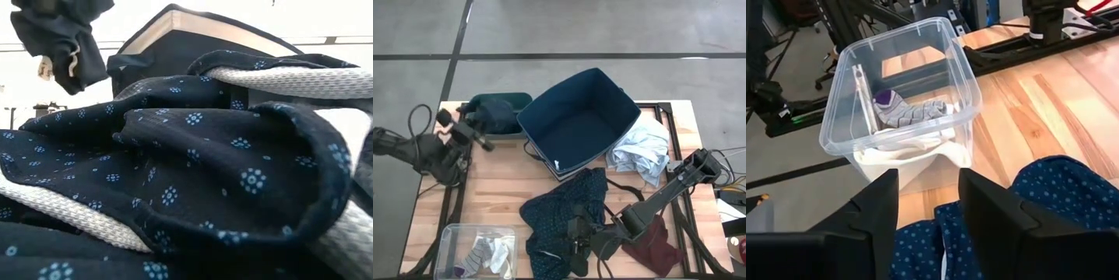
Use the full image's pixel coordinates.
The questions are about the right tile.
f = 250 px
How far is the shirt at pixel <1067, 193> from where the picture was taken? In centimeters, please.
That's 31.0 centimeters.

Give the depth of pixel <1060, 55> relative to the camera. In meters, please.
It's roughly 0.511 meters from the lens.

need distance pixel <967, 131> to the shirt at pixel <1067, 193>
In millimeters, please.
They're about 139 millimeters apart.

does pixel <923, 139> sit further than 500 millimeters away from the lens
No

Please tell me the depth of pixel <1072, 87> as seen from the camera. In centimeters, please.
It's about 44.9 centimeters away.

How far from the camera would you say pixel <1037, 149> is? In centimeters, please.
Somewhere near 38.2 centimeters.

